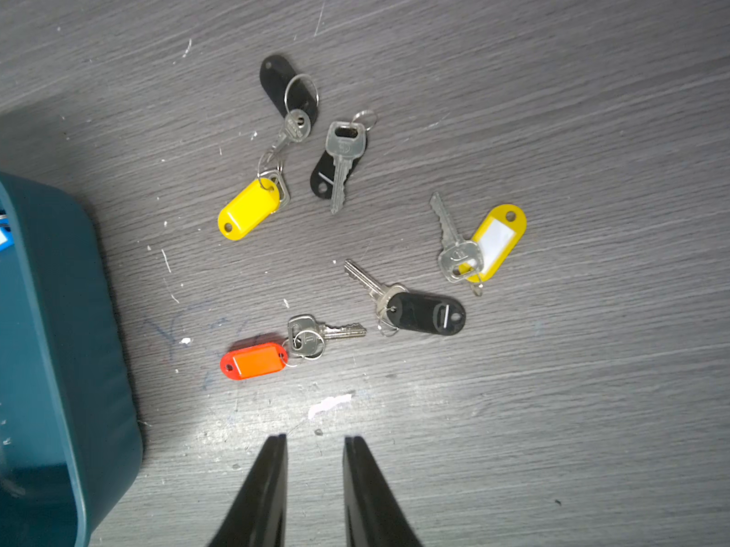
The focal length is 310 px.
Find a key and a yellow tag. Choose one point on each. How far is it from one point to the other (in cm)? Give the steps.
Key: at (347, 133), depth ≈ 19.9 cm
Yellow tag: at (252, 206), depth ≈ 20.4 cm
Difference across the image ≈ 7.6 cm
Depth difference = 20.4 − 19.9 = 0.5 cm
Distance = √(difference across the image² + depth difference²) = √(7.6² + 0.5²) = 7.6 cm
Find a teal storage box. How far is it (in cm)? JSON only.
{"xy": [22, 449], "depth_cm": 25.1}
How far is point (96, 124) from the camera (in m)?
0.228
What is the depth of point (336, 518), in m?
0.222
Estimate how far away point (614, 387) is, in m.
0.186
